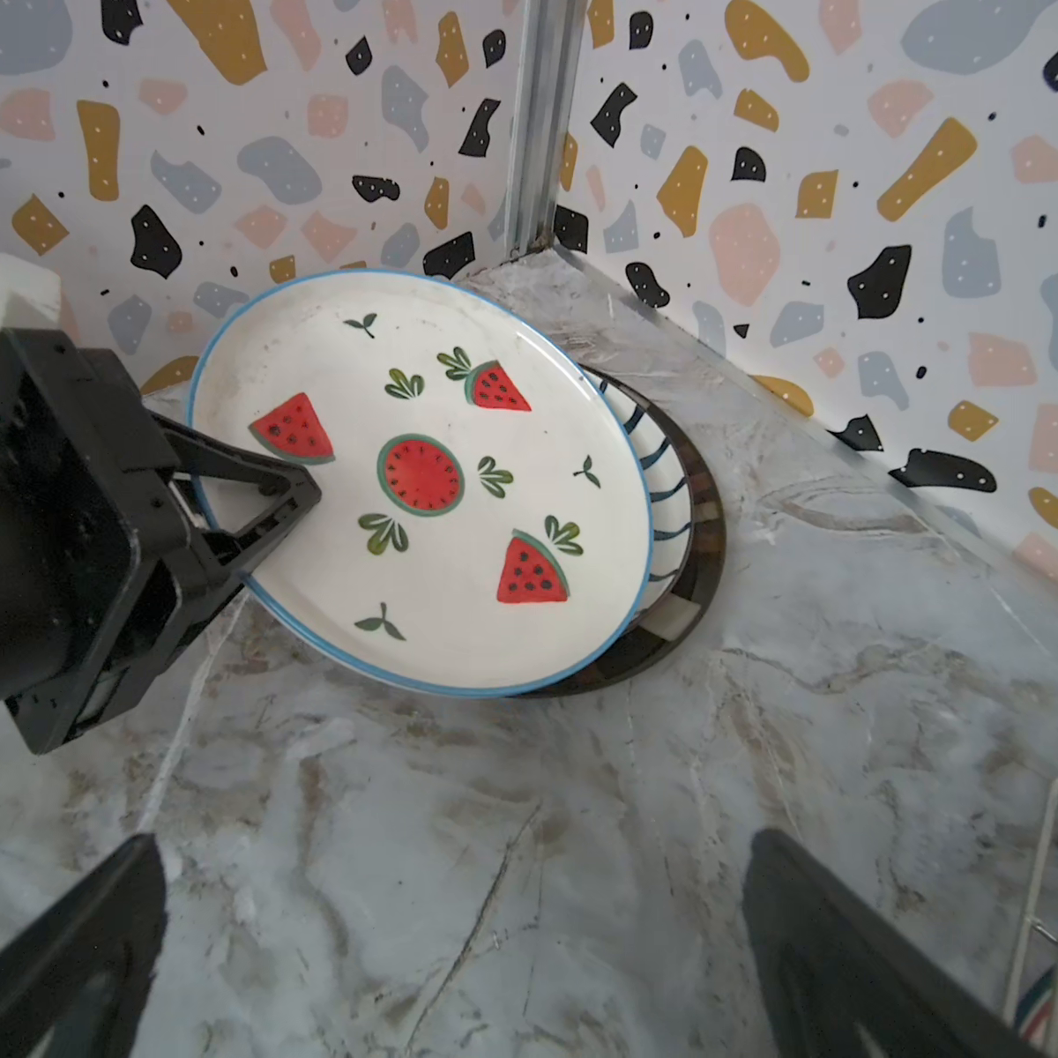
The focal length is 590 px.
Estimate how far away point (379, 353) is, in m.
0.29
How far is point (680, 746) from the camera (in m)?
0.26
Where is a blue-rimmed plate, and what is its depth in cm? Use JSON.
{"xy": [462, 570], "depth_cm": 24.6}
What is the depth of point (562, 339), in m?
0.44
